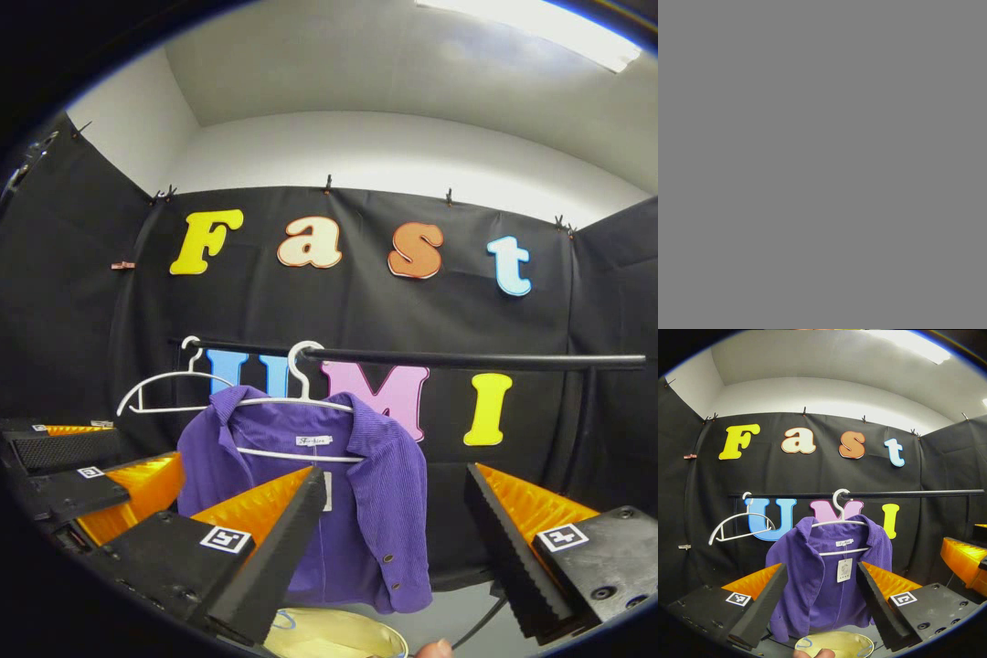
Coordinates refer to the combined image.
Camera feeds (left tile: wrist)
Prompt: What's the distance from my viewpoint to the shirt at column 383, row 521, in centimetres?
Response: I'd estimate 36.9 centimetres.

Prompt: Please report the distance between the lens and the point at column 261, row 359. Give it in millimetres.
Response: I'd estimate 947 millimetres.

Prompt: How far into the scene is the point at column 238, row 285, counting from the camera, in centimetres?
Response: Maybe 99.2 centimetres.

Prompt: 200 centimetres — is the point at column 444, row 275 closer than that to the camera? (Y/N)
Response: Y.

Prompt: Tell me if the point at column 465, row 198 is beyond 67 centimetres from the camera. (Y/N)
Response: Y.

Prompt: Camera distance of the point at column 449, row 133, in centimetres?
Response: Estimated at 129.1 centimetres.

